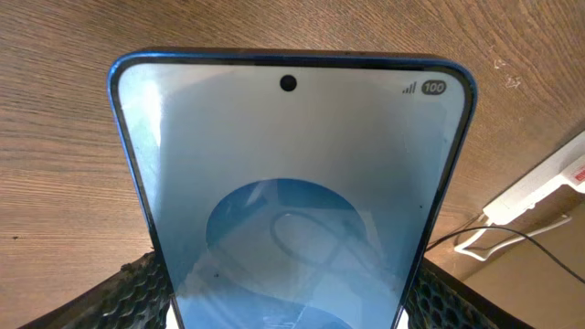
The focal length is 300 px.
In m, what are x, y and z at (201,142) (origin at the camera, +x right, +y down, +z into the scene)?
(-0.021, -0.005, 0.067)

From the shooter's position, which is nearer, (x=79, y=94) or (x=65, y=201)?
(x=79, y=94)

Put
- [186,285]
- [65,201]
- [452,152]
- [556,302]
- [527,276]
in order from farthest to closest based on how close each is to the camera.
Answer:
1. [527,276]
2. [556,302]
3. [65,201]
4. [186,285]
5. [452,152]

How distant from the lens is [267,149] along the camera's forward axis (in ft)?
0.22

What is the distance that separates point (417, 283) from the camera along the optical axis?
0.09 meters

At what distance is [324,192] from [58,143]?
0.498ft

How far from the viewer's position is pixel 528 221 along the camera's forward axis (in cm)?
60.5

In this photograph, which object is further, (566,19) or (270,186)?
(566,19)

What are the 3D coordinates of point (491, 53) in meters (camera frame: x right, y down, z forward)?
(0.146, -0.083, 0.217)

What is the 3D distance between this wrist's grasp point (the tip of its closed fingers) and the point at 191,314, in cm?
3.7

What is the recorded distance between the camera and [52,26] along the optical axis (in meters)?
0.12

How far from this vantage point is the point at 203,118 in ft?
0.21

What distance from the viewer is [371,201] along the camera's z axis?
74 mm

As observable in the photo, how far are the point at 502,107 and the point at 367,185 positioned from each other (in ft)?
0.90

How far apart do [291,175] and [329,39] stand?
12.0 cm

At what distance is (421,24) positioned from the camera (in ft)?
0.58

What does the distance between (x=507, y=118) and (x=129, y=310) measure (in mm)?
343

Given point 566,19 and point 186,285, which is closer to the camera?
point 186,285

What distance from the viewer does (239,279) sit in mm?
87

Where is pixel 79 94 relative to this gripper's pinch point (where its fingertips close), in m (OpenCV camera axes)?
(-0.100, -0.067, 0.044)

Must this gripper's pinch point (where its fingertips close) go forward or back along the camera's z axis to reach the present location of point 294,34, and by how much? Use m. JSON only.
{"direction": "forward", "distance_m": 0.060}

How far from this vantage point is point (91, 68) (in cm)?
13.3

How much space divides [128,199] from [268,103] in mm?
170

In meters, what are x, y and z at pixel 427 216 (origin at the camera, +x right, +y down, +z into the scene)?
(0.034, 0.013, 0.075)

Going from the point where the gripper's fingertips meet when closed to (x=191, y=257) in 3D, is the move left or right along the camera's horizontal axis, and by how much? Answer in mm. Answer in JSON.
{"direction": "left", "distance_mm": 28}

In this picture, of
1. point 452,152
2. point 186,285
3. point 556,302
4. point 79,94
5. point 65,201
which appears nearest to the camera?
point 452,152

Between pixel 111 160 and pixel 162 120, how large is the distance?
0.13 meters
